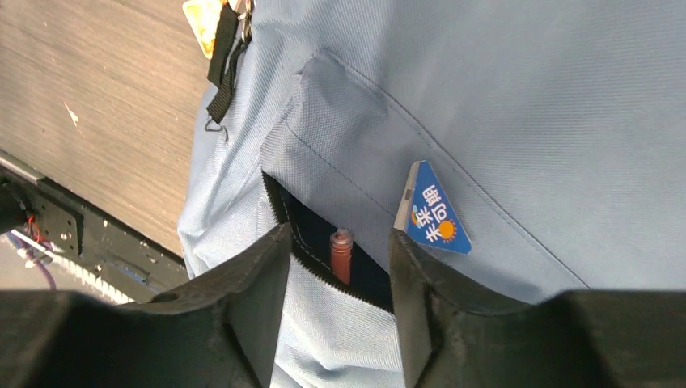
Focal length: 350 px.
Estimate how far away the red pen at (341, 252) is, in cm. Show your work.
True span ≈ 2.5 cm
Opposite edges: (341, 228), (341, 281)
Span in the image = 281 − 228 = 53 px
Distance from the camera = focal length × true span ÷ span in the image = 350 × 2.5 ÷ 53 = 16.5 cm
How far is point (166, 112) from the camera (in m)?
0.303
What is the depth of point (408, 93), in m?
0.159
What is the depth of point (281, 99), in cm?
16.8
